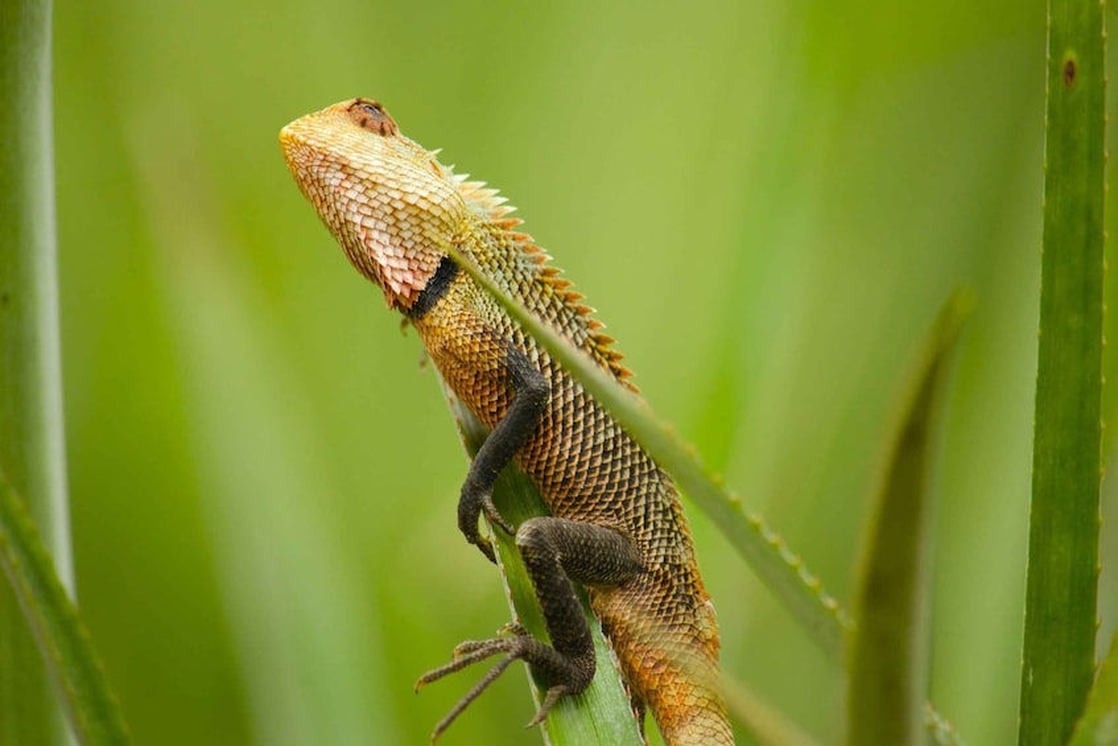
The real width of the green leaf near column 607, row 684 is roughly 0.021 metres.
